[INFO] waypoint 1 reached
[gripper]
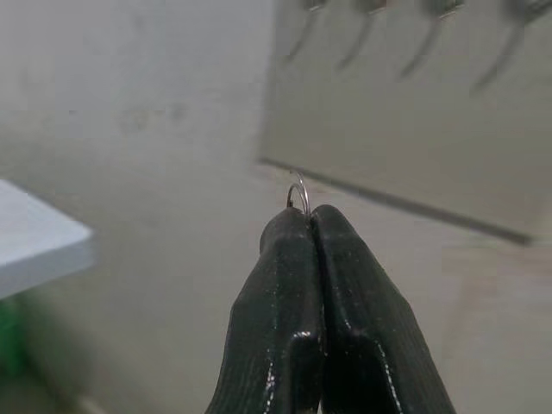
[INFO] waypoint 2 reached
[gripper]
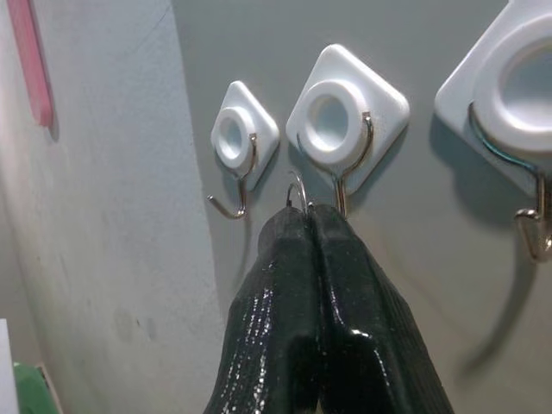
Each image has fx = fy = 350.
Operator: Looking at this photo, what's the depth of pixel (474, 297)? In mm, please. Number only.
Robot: 93
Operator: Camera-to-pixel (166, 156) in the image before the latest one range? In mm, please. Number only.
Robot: 512
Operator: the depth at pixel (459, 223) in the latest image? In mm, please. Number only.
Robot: 92
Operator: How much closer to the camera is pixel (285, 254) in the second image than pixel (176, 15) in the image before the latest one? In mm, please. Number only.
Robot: 381
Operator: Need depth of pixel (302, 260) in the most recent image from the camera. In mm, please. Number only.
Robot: 69
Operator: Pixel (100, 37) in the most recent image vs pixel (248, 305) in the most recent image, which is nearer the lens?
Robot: pixel (248, 305) in the most recent image
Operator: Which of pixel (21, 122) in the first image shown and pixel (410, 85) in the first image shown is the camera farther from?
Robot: pixel (21, 122) in the first image shown
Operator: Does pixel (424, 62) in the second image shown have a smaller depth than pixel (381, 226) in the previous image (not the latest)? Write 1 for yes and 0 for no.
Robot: 1
